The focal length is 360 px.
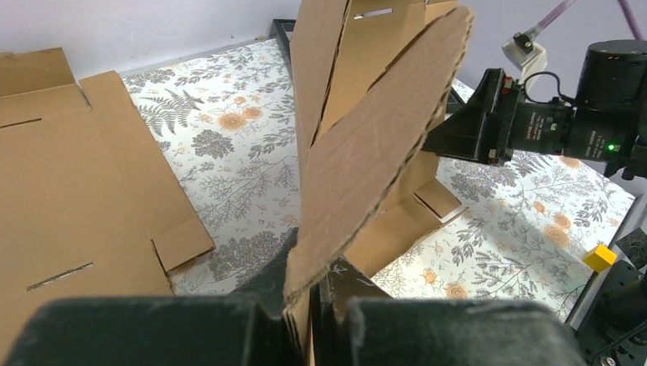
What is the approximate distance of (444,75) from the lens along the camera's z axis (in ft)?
0.227

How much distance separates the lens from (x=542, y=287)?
47.5cm

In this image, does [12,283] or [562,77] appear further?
[562,77]

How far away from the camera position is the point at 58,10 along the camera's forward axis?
0.499 meters

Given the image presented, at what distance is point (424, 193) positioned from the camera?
1.784 feet

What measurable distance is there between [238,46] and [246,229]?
1.498 ft

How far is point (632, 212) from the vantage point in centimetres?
61.6

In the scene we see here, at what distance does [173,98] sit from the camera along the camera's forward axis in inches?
22.70

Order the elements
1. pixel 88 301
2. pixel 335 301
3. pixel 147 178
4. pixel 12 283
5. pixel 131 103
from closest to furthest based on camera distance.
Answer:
1. pixel 88 301
2. pixel 335 301
3. pixel 12 283
4. pixel 147 178
5. pixel 131 103

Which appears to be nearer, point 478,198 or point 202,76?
point 478,198

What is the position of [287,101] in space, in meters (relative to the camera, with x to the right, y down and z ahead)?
(-0.064, -0.142, 0.628)

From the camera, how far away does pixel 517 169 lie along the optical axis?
0.631 meters

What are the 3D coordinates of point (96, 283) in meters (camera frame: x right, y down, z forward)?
(-0.235, 0.104, 0.363)

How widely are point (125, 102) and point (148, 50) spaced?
14.0cm

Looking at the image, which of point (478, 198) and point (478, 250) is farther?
point (478, 198)

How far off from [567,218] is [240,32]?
2.265 feet

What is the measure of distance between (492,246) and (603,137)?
7.83 inches

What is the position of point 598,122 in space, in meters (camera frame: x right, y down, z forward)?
(0.281, -0.062, 0.368)

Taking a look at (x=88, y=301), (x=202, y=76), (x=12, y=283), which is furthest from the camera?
(x=202, y=76)

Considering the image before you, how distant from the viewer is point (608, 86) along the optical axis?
34.3cm

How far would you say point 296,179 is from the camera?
51.5cm

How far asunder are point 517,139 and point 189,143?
0.431 m
